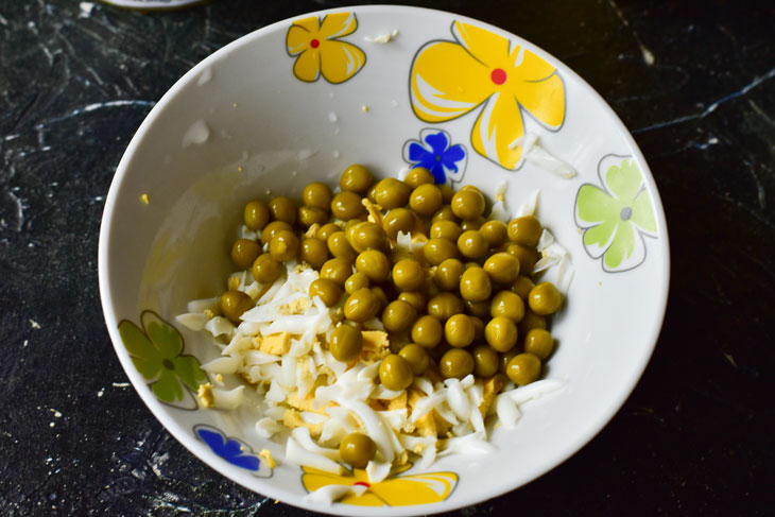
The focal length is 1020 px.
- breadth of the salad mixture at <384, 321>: 10.4 centimeters.
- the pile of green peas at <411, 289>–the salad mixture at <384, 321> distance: 1.2 centimeters.
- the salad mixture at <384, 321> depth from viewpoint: 27.7 centimeters.
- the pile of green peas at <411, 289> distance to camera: 28.0 centimeters.
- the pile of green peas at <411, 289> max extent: 9.1 centimeters.
